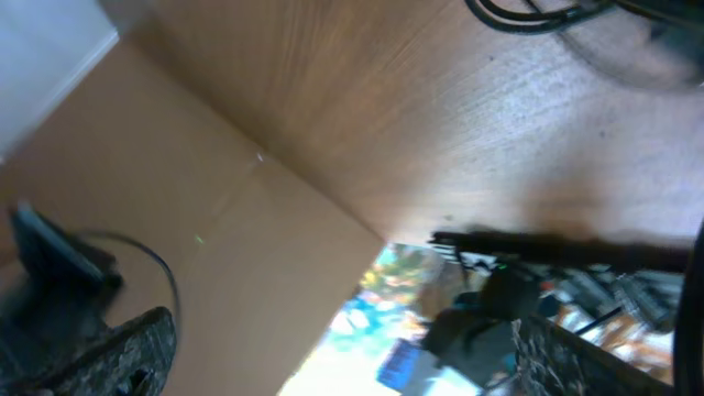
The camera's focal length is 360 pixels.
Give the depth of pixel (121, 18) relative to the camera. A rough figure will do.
Roughly 26 in.
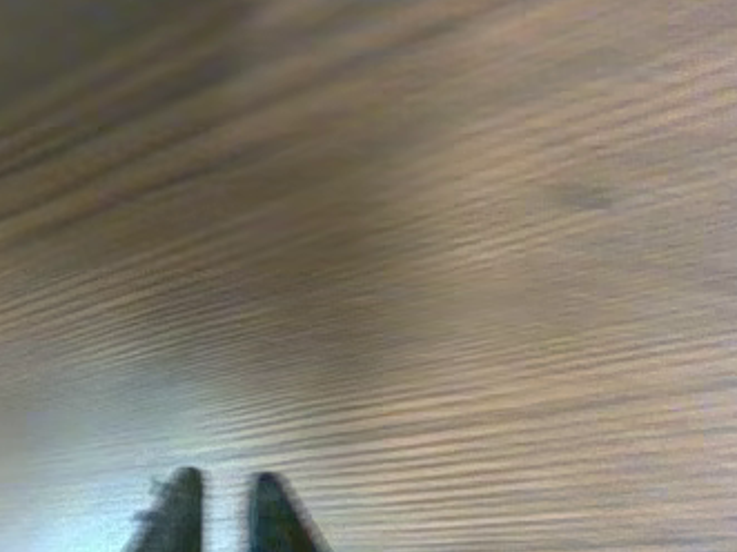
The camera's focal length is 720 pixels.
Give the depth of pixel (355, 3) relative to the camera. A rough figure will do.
Roughly 6 in.
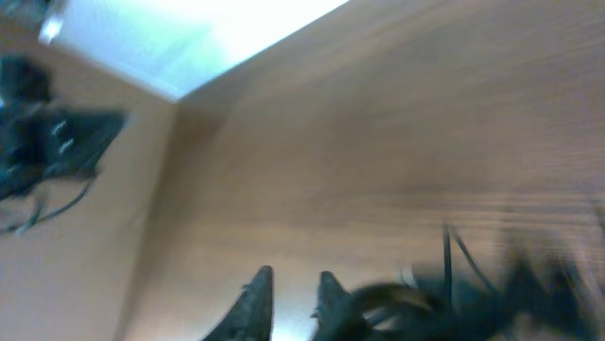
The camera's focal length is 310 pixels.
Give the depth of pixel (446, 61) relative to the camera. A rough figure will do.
Roughly 15 in.
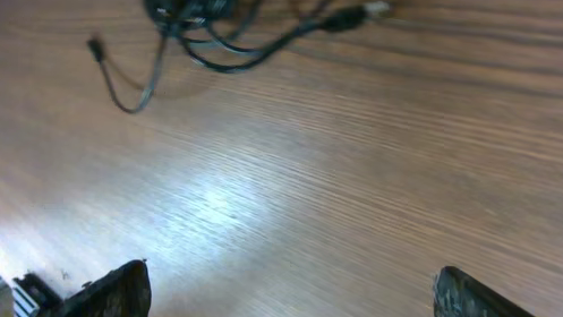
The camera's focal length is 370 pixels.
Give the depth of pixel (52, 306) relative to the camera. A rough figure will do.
Roughly 18 in.
